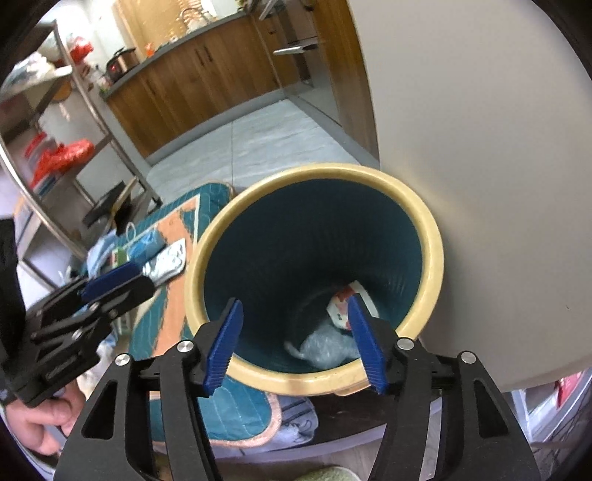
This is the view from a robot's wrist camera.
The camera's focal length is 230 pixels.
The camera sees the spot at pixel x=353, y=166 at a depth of 25.6 cm.
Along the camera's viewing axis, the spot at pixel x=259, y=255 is 32.3 cm out.
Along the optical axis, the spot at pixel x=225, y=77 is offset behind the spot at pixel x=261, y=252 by 87.5 cm.
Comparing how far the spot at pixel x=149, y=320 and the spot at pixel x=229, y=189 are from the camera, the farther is the spot at pixel x=229, y=189.
